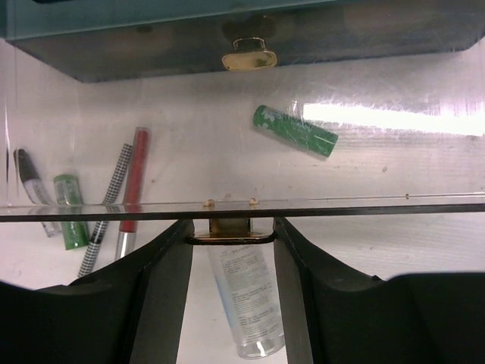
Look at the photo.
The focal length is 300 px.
Question: Which side of the photo, bottom or top, should a crop start from so that the red pencil located at [126, 235] disappears before the checkered pencil located at [123, 161]?
Answer: bottom

Question: If this photo were rotated 180 degrees, which would then sit nearer the top edge, the checkered pencil located at [123, 161] or the red pencil located at [126, 235]?
Answer: the red pencil

Question: Swinging the camera right or left would put the checkered pencil located at [123, 161] farther from the centre of view. Which is it?
Answer: right

